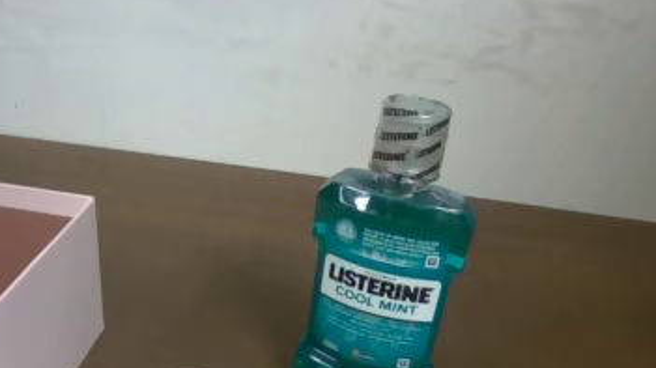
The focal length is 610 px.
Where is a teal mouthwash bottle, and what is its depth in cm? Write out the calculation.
Position in the image: (393, 228)
Endpoints: (315, 236), (458, 272)
Span in pixels = √((458 - 315)² + (272 - 236)²) = 147 px
Actual span ≈ 7.1 cm
Distance = focal length · actual span / span in pixels = 610 · 7.1 / 147 = 29.5 cm
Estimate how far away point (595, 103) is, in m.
0.570
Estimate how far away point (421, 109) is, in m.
0.261
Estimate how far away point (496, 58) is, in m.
0.561
